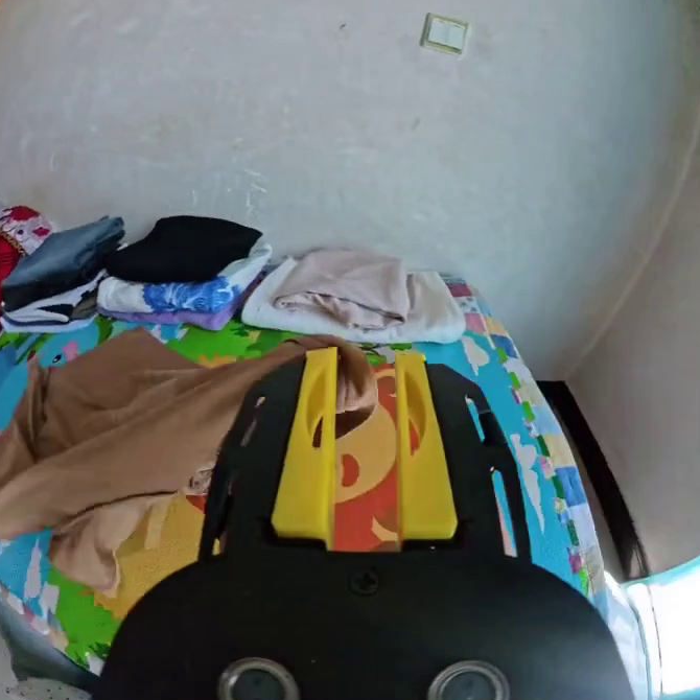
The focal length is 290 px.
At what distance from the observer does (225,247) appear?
0.617 m

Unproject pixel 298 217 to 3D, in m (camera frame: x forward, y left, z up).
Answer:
(0.830, 0.158, 0.396)

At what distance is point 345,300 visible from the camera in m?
0.597

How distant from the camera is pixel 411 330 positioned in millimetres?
612

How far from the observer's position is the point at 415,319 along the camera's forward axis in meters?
0.626

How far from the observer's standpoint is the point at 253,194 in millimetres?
775

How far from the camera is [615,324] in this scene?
3.648 feet

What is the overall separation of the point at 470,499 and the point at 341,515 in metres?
0.353

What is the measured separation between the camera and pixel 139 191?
0.724 meters

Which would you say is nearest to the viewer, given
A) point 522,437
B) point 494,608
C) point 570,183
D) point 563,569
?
point 494,608

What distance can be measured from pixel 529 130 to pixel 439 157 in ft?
0.978

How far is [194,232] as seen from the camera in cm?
66.6

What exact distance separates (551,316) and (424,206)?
79.7 cm

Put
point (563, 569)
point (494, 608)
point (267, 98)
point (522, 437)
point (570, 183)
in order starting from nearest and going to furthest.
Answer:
point (494, 608) → point (563, 569) → point (522, 437) → point (267, 98) → point (570, 183)

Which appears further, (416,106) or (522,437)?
(416,106)

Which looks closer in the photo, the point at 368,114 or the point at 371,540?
the point at 371,540

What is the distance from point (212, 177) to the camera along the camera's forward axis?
28.67 inches

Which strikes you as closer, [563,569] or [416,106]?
[563,569]

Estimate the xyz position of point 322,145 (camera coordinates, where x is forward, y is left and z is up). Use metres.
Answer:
(0.690, 0.081, 0.552)

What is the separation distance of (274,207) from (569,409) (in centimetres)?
183.8

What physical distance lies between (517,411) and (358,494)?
1.159 ft

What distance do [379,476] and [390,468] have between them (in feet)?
0.076

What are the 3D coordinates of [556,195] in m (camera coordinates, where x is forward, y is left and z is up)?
(0.752, -0.677, 0.518)
